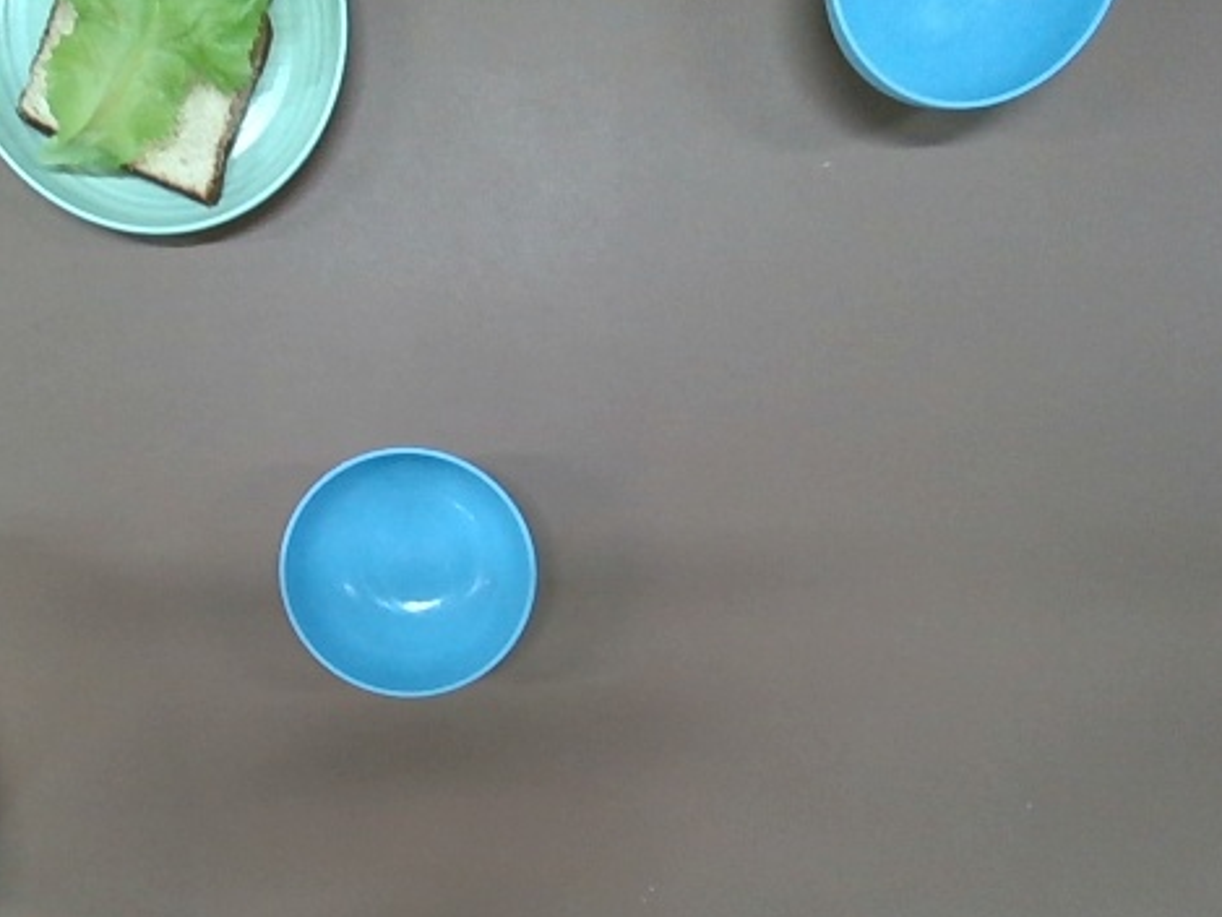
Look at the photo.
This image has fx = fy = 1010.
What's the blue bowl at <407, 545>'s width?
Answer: That'd be about 13.5 centimeters.
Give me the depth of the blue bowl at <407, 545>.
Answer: That's 56.4 centimeters.
